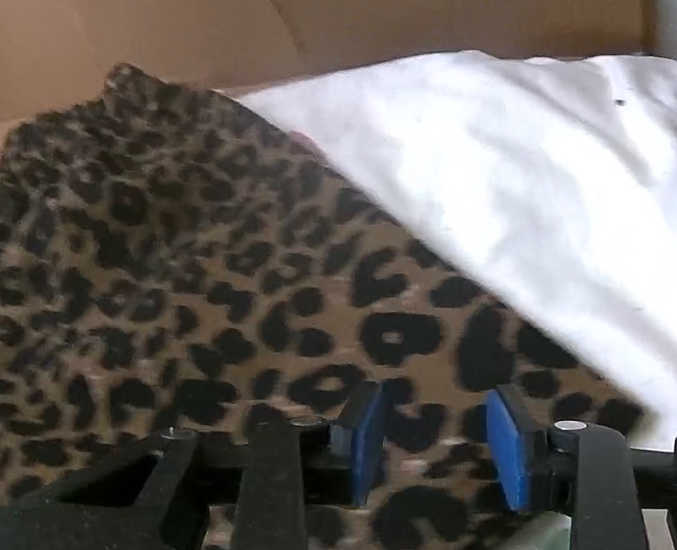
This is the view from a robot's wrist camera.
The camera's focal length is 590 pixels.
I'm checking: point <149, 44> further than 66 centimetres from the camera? no
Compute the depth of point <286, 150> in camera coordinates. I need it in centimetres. 30.0 centimetres
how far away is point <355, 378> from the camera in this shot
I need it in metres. 0.213 metres
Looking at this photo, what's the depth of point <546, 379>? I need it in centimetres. 17.9 centimetres
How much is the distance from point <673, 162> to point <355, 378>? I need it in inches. 6.3 inches
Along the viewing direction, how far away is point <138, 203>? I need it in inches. 12.1 inches
